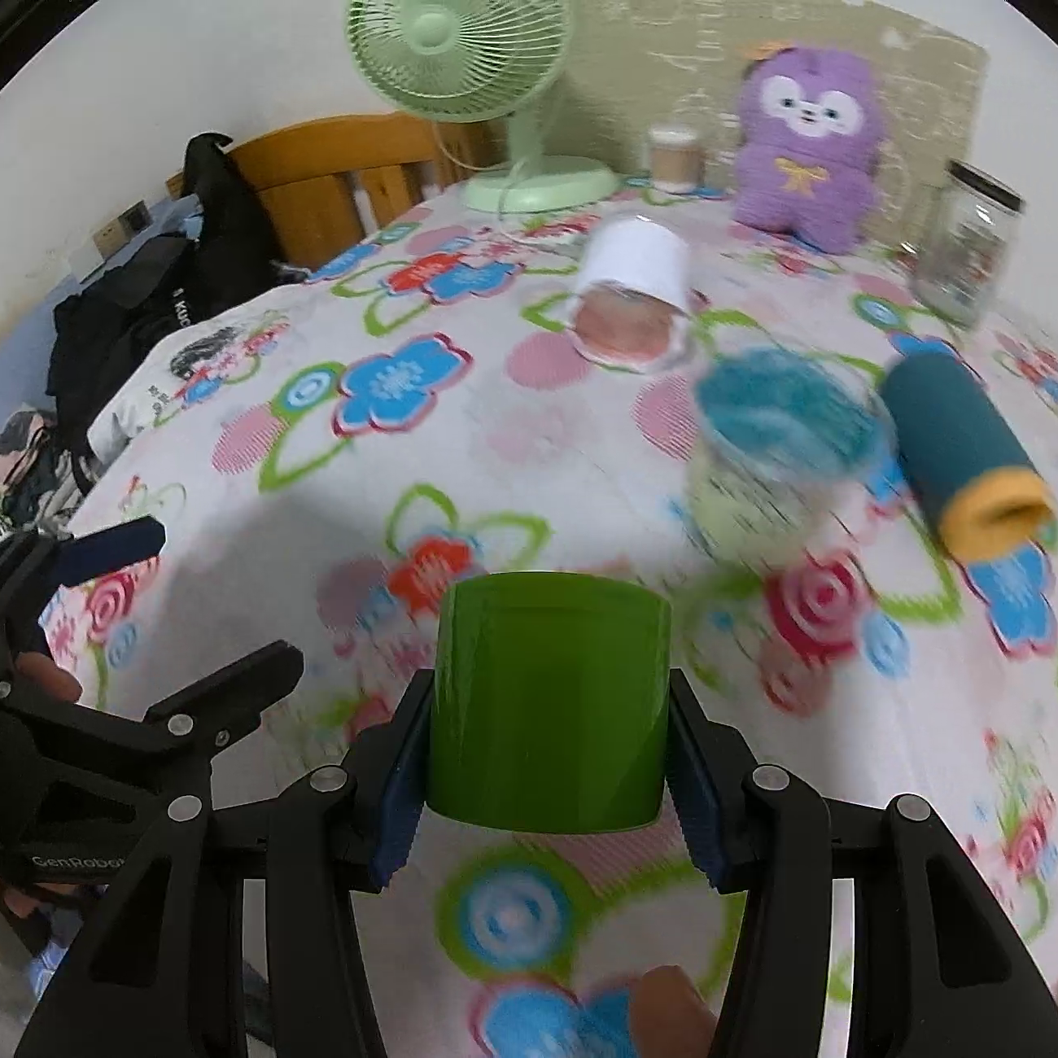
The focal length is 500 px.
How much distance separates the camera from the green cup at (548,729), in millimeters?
I'd say 83 millimeters.
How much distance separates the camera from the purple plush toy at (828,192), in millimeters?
I'd say 299 millimeters.
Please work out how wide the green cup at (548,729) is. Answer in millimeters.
roughly 45 millimeters
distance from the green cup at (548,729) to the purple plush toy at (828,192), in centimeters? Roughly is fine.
Best guess: 48 centimeters.
